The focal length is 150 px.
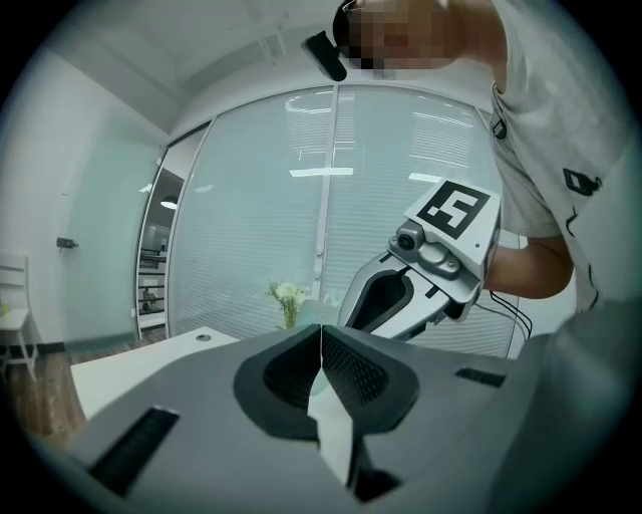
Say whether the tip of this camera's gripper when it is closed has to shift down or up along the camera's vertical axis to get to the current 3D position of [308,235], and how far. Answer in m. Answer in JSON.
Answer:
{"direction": "up", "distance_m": 0.137}

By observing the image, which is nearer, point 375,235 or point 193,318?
point 375,235

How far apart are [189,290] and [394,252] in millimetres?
1112

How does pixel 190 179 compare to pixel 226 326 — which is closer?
pixel 226 326

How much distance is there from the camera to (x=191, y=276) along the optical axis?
76.3 cm

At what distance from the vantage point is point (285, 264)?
66.1 cm

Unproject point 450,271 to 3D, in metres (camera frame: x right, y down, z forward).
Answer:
(0.111, 0.015, 0.106)

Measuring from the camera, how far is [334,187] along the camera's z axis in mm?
660

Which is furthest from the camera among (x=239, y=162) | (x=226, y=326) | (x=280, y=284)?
(x=239, y=162)

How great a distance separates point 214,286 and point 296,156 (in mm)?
833

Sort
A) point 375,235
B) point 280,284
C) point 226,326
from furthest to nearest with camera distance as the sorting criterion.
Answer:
1. point 226,326
2. point 375,235
3. point 280,284

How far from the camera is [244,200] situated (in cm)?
74.0

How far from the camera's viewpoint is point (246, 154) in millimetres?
782

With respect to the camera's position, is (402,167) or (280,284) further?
(402,167)

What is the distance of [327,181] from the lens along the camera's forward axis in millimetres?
667

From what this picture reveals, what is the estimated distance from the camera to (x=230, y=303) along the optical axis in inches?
27.18

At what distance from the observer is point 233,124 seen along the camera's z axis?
33.58 inches

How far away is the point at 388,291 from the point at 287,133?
39.52 inches

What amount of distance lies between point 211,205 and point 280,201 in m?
0.483

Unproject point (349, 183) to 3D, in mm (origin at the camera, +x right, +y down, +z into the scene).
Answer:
(130, -328, 650)

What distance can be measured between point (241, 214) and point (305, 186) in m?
0.369

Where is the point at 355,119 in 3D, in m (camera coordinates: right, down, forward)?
(0.196, -0.767, 0.683)

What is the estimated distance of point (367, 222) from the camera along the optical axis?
0.619 meters

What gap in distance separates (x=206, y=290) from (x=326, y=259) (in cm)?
70.8

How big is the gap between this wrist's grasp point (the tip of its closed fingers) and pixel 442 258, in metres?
0.111

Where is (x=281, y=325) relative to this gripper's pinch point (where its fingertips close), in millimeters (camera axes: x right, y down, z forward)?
(-186, 267, 522)

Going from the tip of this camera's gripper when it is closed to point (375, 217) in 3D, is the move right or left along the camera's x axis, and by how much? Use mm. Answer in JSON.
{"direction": "right", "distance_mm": 225}
